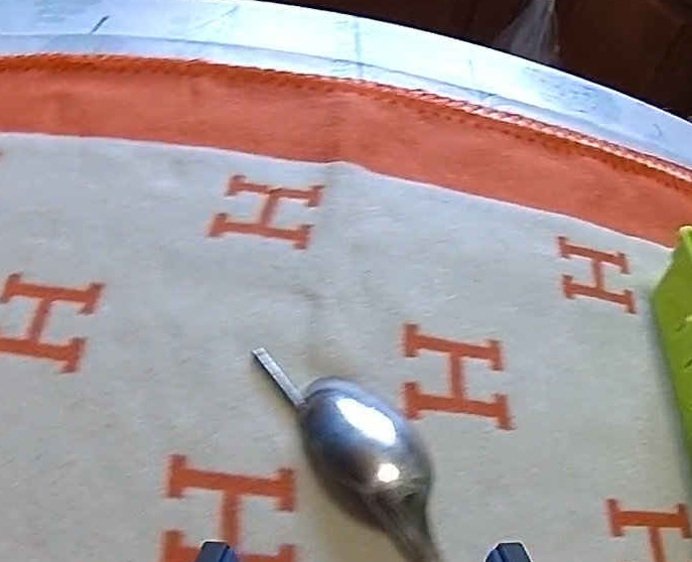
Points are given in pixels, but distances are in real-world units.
point (673, 0)–point (501, 261) distance: 0.795 m
the orange-bordered cloth located at (55, 205) → the small grey strip located at (279, 372) length: 0.140 m
the small grey strip located at (279, 372) camera distance: 0.235 m
estimated 3D distance, point (295, 424) to point (410, 417): 0.046 m
